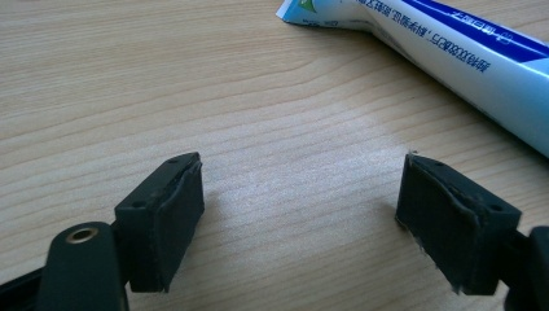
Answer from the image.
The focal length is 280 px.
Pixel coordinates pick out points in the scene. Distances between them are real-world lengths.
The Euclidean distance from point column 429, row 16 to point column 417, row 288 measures 99 mm.
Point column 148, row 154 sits 116 mm from the camera.
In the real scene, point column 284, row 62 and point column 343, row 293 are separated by 106 mm, point to point.
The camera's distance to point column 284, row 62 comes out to 142 mm.
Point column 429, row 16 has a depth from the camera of 106 mm.
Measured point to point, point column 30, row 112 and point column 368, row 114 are 152 mm apart.
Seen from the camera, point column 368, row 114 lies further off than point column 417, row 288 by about 34 mm.
